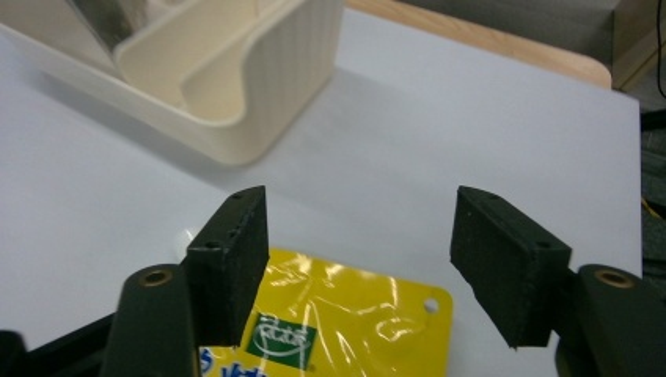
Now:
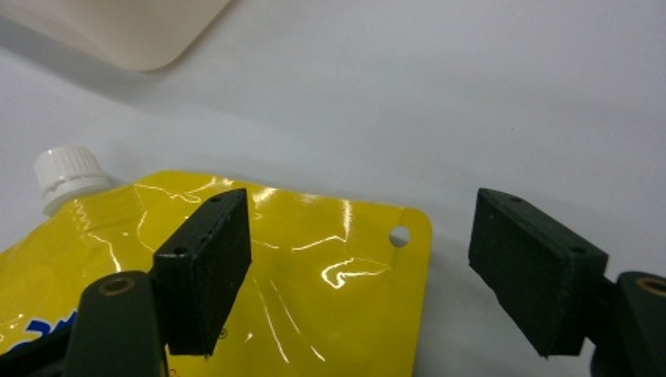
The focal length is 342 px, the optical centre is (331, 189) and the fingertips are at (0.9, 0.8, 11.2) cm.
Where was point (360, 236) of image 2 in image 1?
[403, 303]
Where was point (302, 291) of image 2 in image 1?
[368, 343]
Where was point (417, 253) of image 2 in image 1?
[443, 319]
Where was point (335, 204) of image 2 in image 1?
[384, 280]
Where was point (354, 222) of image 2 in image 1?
[398, 293]
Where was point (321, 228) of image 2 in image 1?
[376, 296]
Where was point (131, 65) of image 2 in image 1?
[227, 159]
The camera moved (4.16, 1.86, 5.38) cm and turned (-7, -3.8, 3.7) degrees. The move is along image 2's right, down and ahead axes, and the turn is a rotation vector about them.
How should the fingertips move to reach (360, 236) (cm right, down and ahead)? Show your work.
Match in image 1: (403, 303)
Lens distortion: small
Without the rotation = (403, 303) rotated by (7, 3.8, -3.7) degrees = (430, 254)
Shift in x = 430 − 360 = 70 px
Pixels from centre = 430 − 331 = 99 px
Depth = (focal length × move right − pixels from centre × move ahead) / shift = (342 × 4.16 − 99 × 5.38) / 70 = (1422.72 − 532.62) / 70 = 890.1 / 70 = 12.7 cm
Right of the camera = (x − centre x) × depth / focal length = (360 − 331) × 12.7 / 342 = 1.1 cm
Down from the camera = (y − centre y) × depth / focal length = (236 − 189) × 12.7 / 342 = 1.7 cm
From the fingertips = (right, down, depth) − fingertips = (1.1, 1.7, 12.7) − (0.9, 0.8, 11.2) = (0.2, 0.9, 1.5) cm
Between the fingers? maybe
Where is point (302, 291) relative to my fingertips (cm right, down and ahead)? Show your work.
Match in image 1: (368, 343)
Lens distortion: small
Without the rotation = (368, 343) rotated by (7, 3.8, -3.7) degrees = (397, 293)
Shift in x = 397 − 302 = 95 px
Pixels from centre = 397 − 331 = 66 px
Depth = (focal length × move right − pixels from centre × move ahead) / shift = (342 × 4.16 − 66 × 5.38) / 95 = (1422.72 − 355.08) / 95 = 1067.64 / 95 = 11.2 cm
Right of the camera = (x − centre x) × depth / focal length = (302 − 331) × 11.2 / 342 = -0.9 cm
Down from the camera = (y − centre y) × depth / focal length = (291 − 189) × 11.2 / 342 = 3.3 cm
From the fingertips = (right, down, depth) − fingertips = (-0.9, 3.3, 11.2) − (0.9, 0.8, 11.2) = (-1.8, 2.5, 0.0) cm
Between the fingers? no
